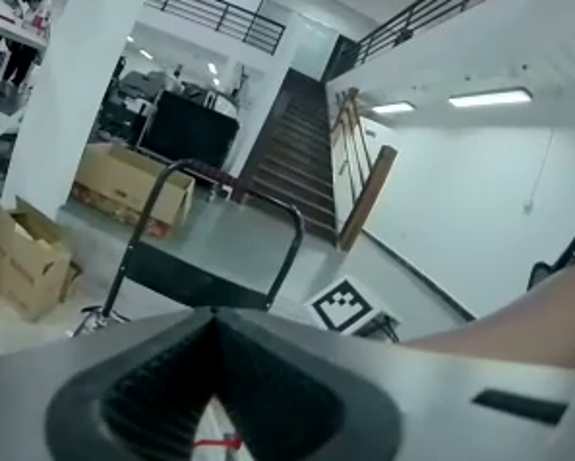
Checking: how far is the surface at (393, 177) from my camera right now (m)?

5.17 meters

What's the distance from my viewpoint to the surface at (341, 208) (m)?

4.09 meters

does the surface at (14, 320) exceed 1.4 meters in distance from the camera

no

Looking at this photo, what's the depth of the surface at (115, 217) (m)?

1.38 meters

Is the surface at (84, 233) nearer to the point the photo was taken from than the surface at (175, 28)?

yes

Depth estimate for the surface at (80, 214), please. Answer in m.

1.22 meters

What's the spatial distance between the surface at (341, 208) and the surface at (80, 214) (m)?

3.38 meters

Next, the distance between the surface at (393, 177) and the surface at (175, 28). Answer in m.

5.78 meters

